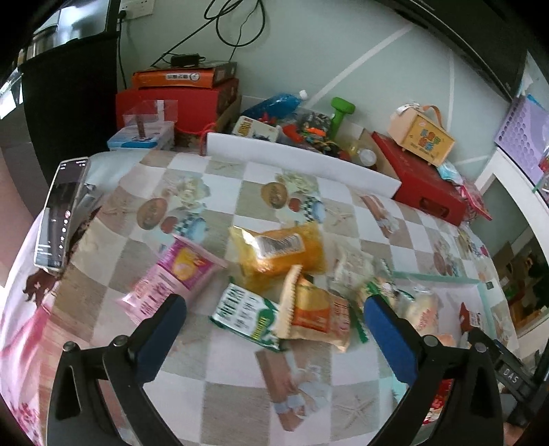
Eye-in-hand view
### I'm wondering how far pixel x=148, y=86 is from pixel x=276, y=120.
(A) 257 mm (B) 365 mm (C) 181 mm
B

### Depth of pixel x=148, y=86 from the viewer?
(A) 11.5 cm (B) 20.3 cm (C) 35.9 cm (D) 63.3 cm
C

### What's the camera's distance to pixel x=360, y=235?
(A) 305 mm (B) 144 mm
A

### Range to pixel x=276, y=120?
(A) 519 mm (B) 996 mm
A

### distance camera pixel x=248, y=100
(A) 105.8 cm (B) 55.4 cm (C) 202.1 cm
B

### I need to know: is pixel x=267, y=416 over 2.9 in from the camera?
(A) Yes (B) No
A

